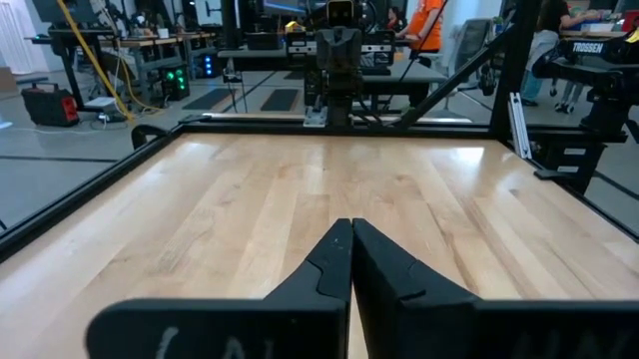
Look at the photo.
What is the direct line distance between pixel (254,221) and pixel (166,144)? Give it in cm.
37 cm.

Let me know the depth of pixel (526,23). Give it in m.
0.63 m.

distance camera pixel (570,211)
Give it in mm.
454 mm.

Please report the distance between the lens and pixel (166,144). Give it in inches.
27 in.

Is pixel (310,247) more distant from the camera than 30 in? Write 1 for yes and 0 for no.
0

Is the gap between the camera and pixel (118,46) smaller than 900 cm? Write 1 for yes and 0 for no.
1

